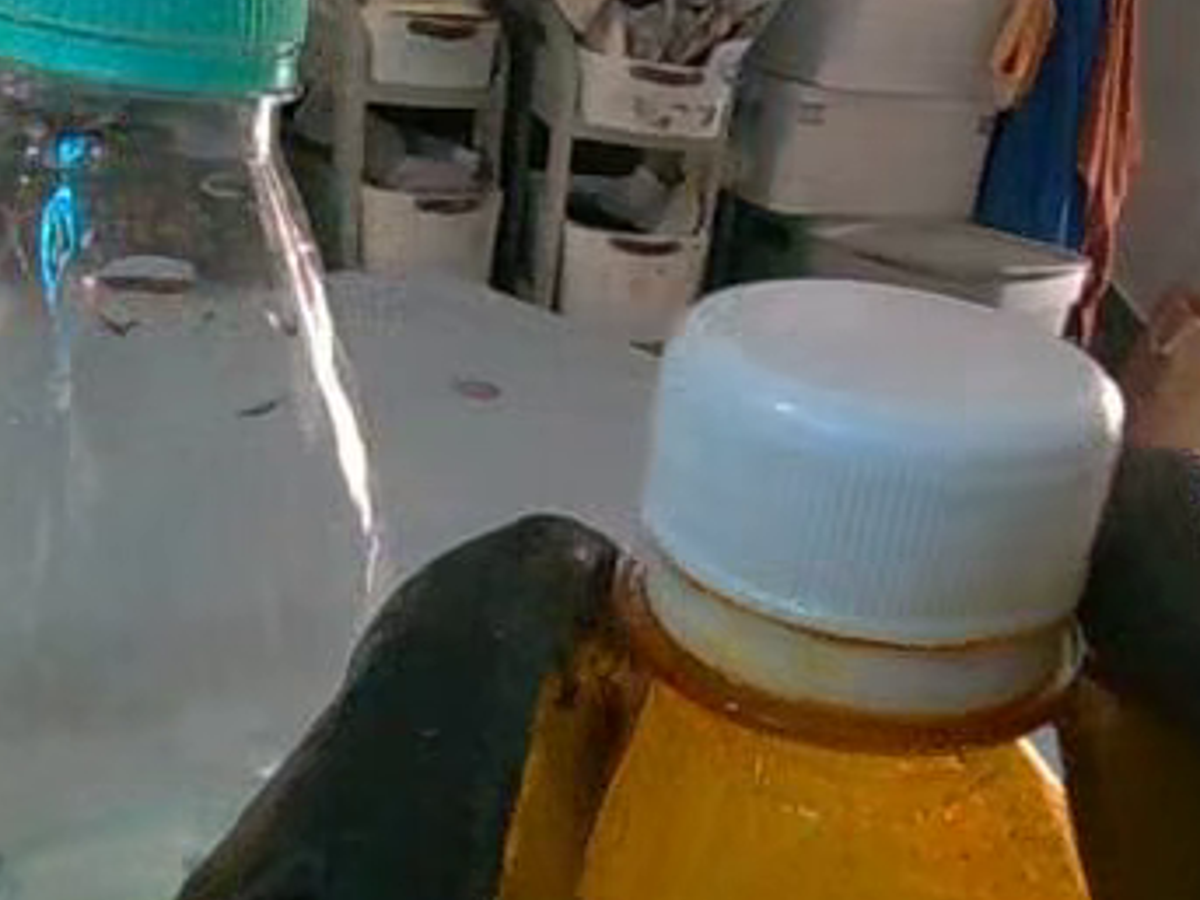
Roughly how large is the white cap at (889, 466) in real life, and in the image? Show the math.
True span: about 2.6 cm
Edges: (655, 419), (1101, 509)
Span in pixels = sqrt((1101 - 655)^2 + (509 - 419)^2) = 455 px
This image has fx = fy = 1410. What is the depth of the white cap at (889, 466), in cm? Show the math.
Depth = focal length * true span / span in pixels = 1410 * 2.6 / 455 = 8.1 cm
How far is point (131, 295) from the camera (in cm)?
13.5
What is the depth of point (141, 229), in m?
0.135
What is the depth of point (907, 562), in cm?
7.6
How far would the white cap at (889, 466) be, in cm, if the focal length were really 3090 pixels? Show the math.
Depth = focal length * true span / span in pixels = 3090 * 2.6 / 455 = 17.7 cm
